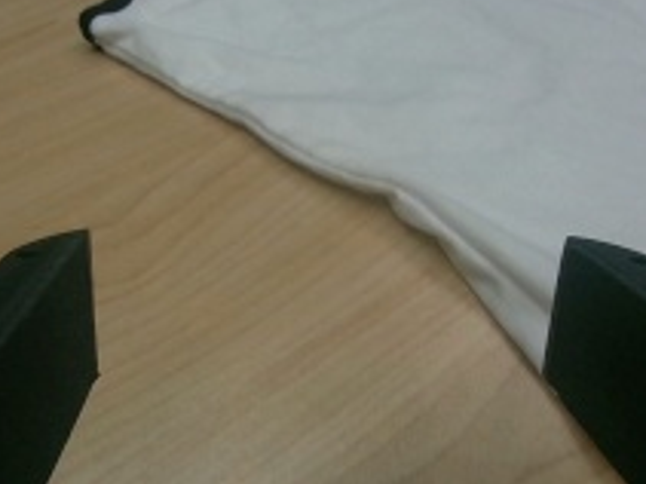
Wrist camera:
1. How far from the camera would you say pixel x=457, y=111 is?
20.7 cm.
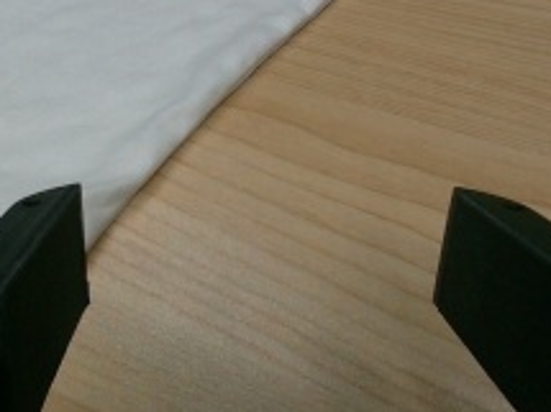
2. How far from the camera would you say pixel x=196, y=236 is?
14.1 cm.
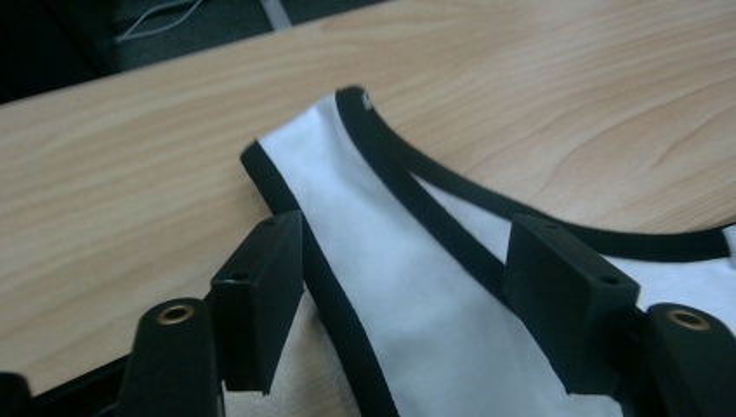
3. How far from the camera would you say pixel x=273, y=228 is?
8.8 cm.
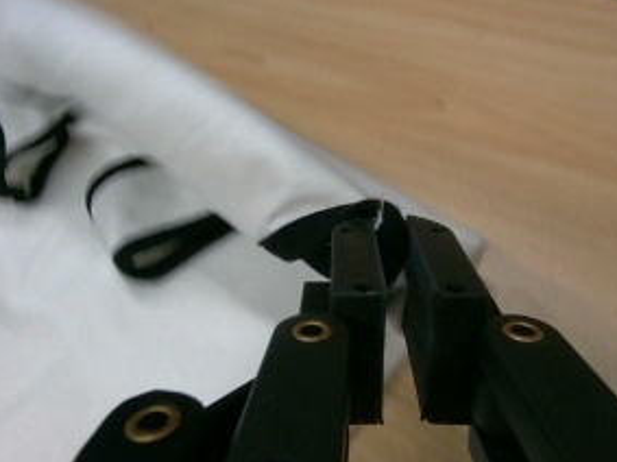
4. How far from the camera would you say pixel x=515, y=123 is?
16.7 cm.
